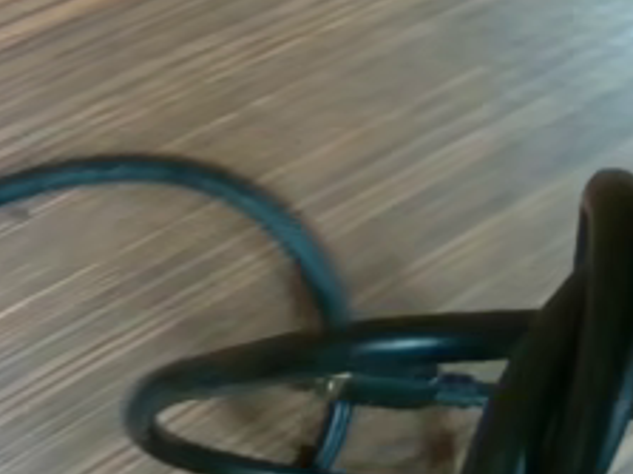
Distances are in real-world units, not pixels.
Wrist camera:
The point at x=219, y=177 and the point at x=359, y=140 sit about 3.2cm from each other.
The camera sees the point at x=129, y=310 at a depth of 20.0cm.
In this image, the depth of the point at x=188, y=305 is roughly 20.3cm.
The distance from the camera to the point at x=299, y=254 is 20.7cm.
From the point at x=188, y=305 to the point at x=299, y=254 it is 2.6cm.
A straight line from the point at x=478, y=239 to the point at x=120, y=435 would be 9.1cm long.
